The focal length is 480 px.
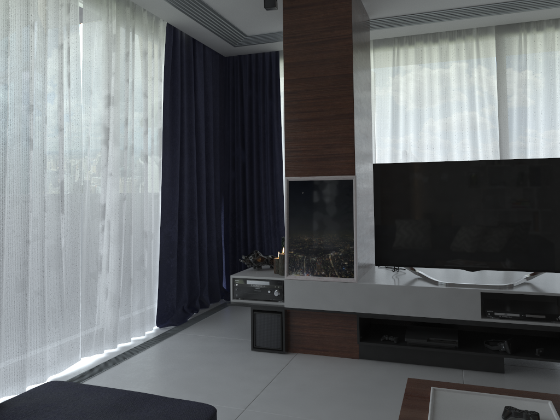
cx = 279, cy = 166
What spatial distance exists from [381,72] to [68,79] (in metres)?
2.87

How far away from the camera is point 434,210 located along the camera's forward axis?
3195 millimetres

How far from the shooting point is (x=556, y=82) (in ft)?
13.8

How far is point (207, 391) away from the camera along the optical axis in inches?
106

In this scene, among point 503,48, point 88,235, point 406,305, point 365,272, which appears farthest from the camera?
point 503,48

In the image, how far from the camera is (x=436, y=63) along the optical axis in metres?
4.58

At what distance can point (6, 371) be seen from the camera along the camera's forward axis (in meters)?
2.63

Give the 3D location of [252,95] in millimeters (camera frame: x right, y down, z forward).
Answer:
(-292, -749, 5101)

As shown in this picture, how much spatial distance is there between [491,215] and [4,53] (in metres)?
3.04

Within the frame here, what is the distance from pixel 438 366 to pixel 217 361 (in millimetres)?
1401

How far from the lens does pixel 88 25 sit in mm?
3277

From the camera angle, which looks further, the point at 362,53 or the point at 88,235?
the point at 362,53

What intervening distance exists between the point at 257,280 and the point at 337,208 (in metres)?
0.78

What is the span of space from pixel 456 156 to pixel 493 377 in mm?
2147

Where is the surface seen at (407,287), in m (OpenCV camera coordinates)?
(0.80, 0.76, 3.03)

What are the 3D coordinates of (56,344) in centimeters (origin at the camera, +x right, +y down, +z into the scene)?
(-135, 107, 293)

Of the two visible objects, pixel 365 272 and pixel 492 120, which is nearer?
pixel 365 272

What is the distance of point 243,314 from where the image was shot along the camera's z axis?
4390 mm

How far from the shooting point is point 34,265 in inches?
111

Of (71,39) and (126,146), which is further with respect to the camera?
(126,146)

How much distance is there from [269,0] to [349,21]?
1.94ft

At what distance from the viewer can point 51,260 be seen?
293 cm

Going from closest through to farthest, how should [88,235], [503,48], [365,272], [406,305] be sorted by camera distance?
[406,305], [88,235], [365,272], [503,48]
